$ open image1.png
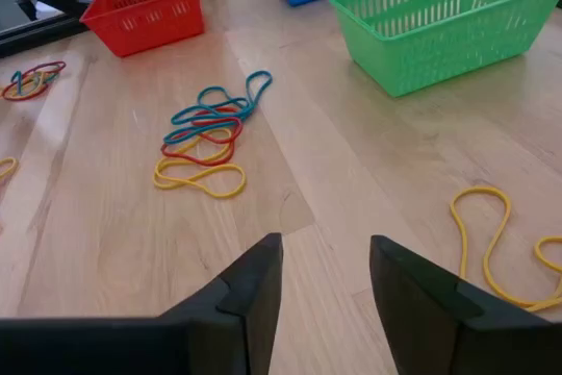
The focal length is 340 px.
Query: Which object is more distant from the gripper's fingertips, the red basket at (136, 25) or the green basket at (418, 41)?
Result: red basket
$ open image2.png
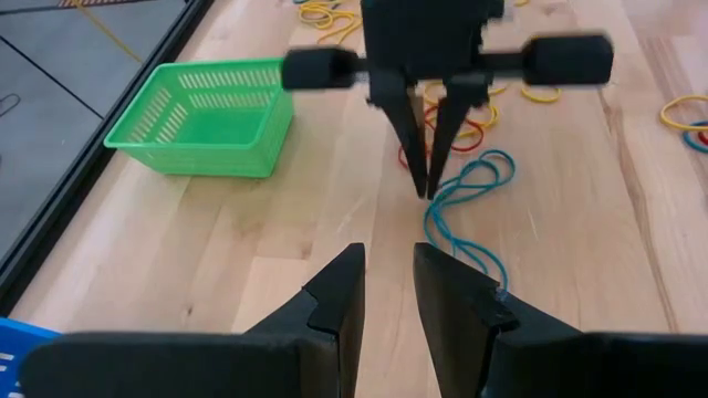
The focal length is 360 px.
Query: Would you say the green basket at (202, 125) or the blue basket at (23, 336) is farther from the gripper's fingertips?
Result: green basket
